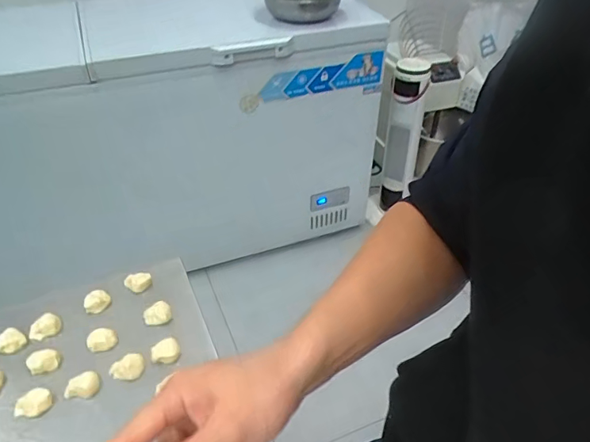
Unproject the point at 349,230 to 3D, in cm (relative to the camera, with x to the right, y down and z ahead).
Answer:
(22.5, 4.1, 194.7)

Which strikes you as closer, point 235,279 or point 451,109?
point 235,279

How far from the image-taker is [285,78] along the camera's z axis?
4.743 ft

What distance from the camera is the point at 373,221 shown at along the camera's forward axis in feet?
6.667

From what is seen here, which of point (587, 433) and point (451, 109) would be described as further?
point (451, 109)

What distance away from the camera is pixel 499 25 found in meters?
2.087

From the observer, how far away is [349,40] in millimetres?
1604

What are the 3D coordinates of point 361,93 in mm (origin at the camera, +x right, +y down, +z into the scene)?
(223, -431, 1580)

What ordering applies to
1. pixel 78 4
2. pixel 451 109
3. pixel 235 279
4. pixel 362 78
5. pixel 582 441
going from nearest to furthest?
1. pixel 582 441
2. pixel 78 4
3. pixel 362 78
4. pixel 235 279
5. pixel 451 109

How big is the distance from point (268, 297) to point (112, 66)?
912mm

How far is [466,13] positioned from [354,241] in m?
1.206

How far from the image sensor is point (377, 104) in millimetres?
1635

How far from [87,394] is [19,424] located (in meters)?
0.060

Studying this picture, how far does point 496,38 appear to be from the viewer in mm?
2085

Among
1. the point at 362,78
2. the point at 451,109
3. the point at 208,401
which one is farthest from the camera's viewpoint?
the point at 451,109

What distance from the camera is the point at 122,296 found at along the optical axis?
21.42 inches

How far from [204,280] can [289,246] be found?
38.9cm

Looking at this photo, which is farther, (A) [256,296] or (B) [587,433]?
(A) [256,296]

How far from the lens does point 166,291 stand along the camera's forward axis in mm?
553

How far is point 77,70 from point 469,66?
1628mm

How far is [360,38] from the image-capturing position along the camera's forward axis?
163.0cm

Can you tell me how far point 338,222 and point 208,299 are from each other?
62.2cm

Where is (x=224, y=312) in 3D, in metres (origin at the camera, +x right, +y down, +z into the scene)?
(-0.244, 0.314, 1.610)
